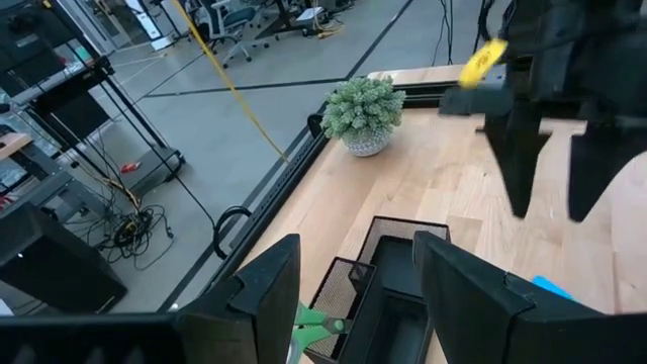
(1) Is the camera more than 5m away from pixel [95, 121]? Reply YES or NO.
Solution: NO
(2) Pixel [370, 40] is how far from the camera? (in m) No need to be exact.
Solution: 3.5
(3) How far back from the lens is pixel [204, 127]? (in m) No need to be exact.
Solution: 3.3
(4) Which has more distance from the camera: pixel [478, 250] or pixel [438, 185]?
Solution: pixel [438, 185]
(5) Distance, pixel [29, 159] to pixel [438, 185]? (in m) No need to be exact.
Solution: 2.6
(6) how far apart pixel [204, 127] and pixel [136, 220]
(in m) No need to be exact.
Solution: 1.3
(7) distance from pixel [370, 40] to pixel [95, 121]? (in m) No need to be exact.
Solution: 2.7
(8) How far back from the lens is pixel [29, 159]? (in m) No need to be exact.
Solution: 2.1
